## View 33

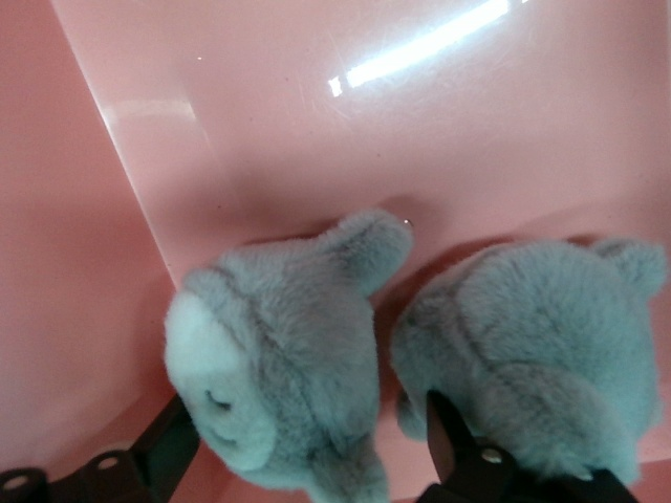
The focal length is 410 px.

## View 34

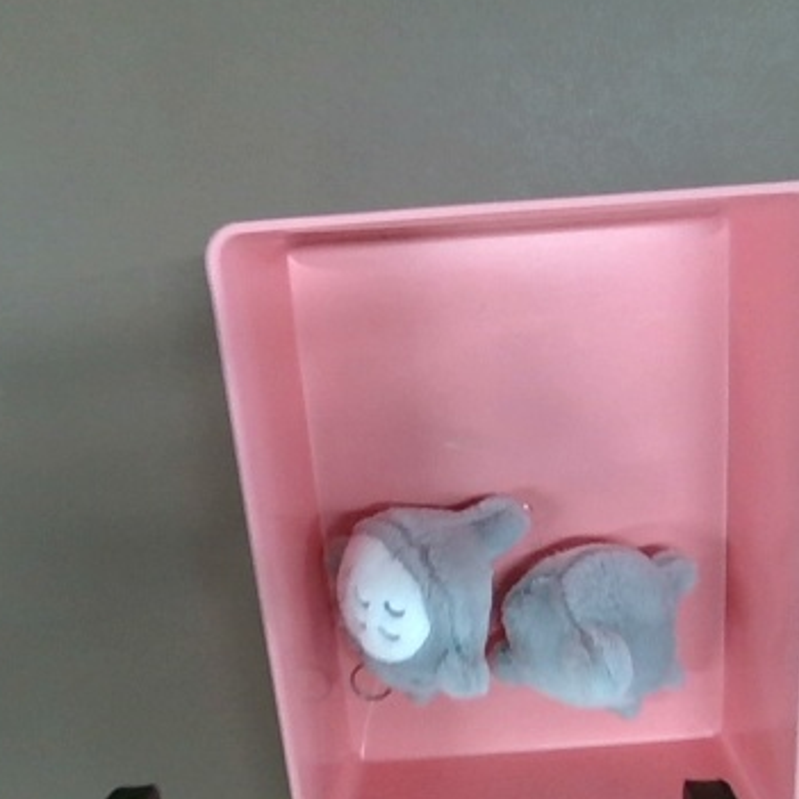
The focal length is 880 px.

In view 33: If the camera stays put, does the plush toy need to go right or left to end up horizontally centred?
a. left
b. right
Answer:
a.
